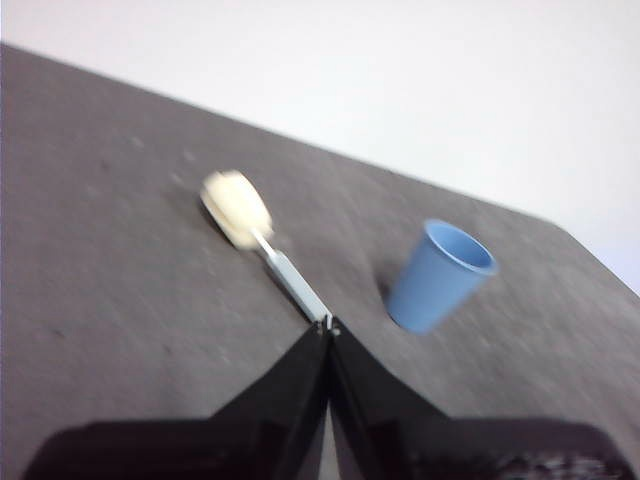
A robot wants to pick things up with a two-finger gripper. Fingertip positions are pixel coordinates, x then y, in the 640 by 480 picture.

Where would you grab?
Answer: [[238, 251], [281, 246]]

